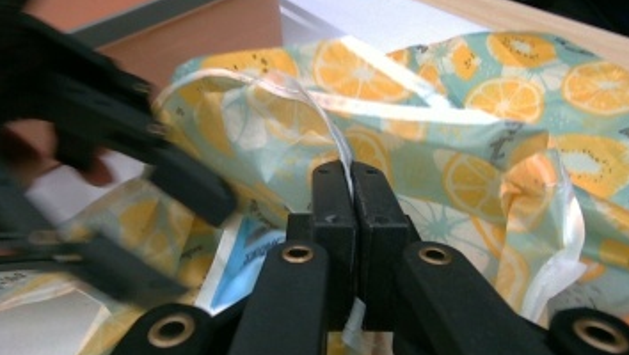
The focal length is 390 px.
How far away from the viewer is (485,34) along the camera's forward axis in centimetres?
30.6

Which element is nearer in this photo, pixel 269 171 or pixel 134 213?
pixel 269 171

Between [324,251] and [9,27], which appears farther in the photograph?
[9,27]

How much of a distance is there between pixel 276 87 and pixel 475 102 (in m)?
0.18

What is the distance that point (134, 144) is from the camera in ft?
0.52

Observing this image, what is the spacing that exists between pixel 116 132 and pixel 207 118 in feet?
0.12

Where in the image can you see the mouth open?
[343,148]

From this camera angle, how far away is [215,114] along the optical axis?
16.0cm

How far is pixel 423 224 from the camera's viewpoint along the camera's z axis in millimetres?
170

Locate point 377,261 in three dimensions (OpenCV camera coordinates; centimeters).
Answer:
(1.3, 1.7, 7.9)

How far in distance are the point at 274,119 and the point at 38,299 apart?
0.532ft

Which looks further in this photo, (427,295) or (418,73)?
(418,73)

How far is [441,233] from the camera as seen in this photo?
16.9cm

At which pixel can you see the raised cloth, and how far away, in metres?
(270, 126), 0.151 metres

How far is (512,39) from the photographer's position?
11.69 inches

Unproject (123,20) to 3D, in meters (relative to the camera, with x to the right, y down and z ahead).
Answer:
(-0.119, -0.098, 0.232)

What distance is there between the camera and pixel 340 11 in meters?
0.38

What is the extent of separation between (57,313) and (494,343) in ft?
0.72

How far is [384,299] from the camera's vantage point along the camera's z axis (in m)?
0.08
